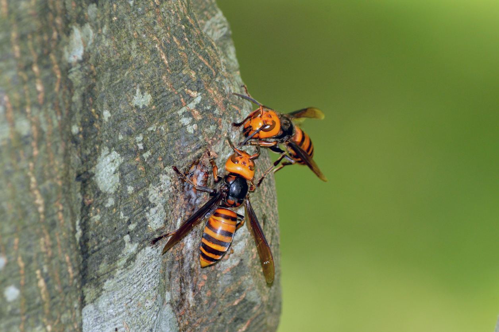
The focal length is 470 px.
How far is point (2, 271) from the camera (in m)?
0.10
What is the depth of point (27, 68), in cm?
9.4
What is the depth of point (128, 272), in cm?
12.5
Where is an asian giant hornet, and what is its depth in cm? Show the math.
Location: (225, 216)
Opposite edges: (216, 261), (230, 140)
Apparent span = sqrt((230 - 216)^2 + (261 - 140)^2) = 122 px
True span: about 3.7 cm
Depth = focal length * true span / apparent span = 470 * 3.7 / 122 = 14.3 cm
